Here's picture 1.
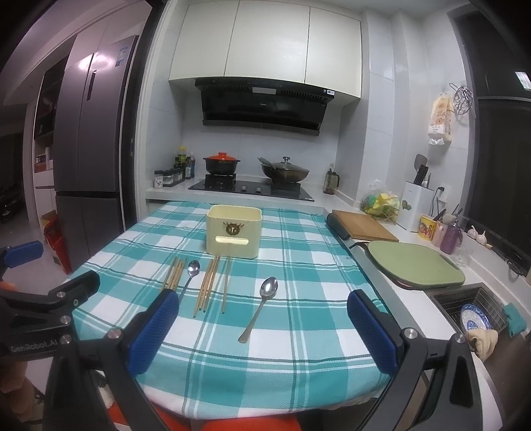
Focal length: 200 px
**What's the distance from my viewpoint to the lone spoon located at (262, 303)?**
431 mm.

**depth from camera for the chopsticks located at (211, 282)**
476 mm.

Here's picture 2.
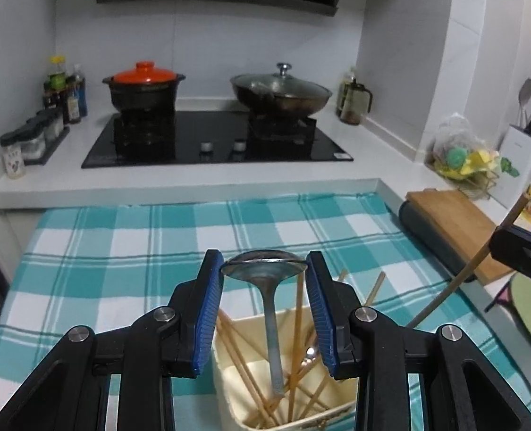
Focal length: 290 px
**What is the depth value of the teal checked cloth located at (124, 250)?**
502 mm.

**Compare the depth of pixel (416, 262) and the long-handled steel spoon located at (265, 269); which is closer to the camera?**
The long-handled steel spoon located at (265, 269).

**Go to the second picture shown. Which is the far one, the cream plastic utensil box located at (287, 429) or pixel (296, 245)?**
Pixel (296, 245).

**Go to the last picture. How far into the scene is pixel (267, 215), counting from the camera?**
647 mm.

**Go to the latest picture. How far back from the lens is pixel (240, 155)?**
750 mm.

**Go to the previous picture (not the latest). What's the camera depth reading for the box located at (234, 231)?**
571 mm.

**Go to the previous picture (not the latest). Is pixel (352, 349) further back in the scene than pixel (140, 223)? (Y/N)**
N.

